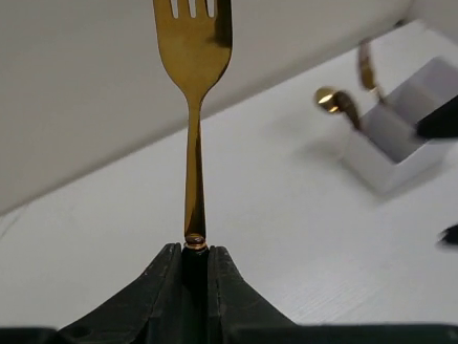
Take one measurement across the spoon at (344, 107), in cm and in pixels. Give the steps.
Actual span ≈ 6.8 cm
Edges: (318, 91), (359, 116)
Span in pixels = sqrt((359 - 318)^2 + (116 - 91)^2) = 48 px
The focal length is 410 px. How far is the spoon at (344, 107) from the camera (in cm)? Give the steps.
Depth = focal length * actual span / span in pixels = 410 * 6.8 / 48 = 58.1 cm
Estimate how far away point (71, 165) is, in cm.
62.8
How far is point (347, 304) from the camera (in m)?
0.52
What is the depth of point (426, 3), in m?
0.82
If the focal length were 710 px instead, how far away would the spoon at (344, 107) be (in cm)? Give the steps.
Depth = focal length * actual span / span in pixels = 710 * 6.8 / 48 = 100.6 cm
